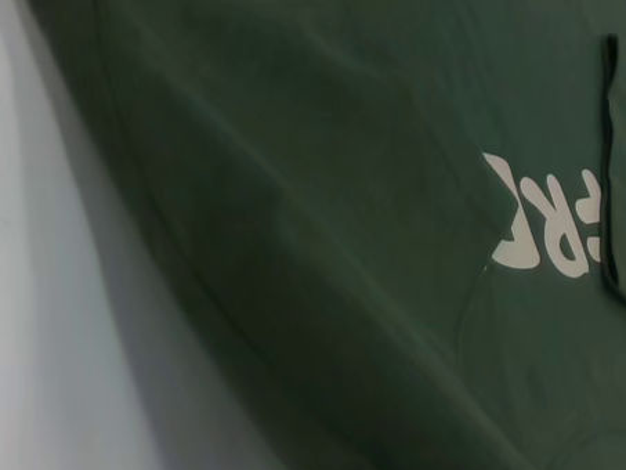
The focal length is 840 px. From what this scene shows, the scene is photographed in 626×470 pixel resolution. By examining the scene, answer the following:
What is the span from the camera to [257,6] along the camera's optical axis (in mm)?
300

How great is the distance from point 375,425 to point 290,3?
0.160 metres

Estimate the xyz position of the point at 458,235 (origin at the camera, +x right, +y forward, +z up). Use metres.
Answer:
(0.057, 0.329, 0.000)

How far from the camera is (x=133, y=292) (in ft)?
0.746

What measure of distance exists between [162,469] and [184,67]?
123 mm

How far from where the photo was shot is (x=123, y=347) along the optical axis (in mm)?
219

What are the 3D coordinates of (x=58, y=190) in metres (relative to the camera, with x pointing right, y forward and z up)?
(-0.067, 0.224, 0.012)

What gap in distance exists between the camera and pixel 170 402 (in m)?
0.222

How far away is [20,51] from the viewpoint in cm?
23.3

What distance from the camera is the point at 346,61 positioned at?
0.323 metres

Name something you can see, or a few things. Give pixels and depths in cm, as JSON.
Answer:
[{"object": "shirt", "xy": [335, 199], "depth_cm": 29.0}]

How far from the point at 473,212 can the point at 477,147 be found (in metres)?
0.035

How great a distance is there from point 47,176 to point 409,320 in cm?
13.3

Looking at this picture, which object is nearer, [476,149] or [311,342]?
[311,342]

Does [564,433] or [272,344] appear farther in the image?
[564,433]

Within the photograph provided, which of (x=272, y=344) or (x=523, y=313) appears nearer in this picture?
(x=272, y=344)

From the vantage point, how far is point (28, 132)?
225 millimetres

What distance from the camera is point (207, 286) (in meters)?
0.235
